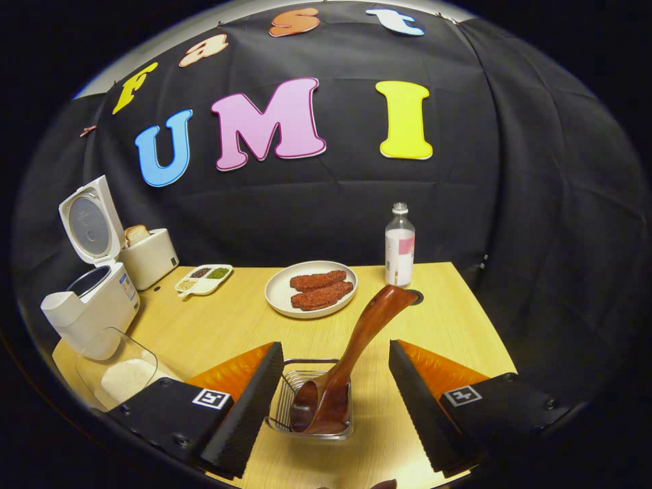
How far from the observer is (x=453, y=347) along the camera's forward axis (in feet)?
0.82

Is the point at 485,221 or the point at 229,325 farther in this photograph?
the point at 485,221

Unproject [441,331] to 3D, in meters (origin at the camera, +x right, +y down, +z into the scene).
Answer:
(0.185, 0.159, 0.287)

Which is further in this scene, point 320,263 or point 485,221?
point 485,221

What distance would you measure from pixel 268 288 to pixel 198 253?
0.49 metres

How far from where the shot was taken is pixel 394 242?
38.8 centimetres

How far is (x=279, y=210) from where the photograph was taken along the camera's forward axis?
25.30 inches

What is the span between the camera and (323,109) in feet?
1.64

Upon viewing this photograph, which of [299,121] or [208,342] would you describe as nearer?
[208,342]

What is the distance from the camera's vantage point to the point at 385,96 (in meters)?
0.47

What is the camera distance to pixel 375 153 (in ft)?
1.79

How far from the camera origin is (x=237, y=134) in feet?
1.80

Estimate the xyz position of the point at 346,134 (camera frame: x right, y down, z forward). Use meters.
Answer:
(0.054, -0.347, 0.529)

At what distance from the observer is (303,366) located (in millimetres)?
267

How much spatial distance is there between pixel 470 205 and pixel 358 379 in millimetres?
641

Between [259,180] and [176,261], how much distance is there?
463 mm

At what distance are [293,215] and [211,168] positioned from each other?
33.8 cm
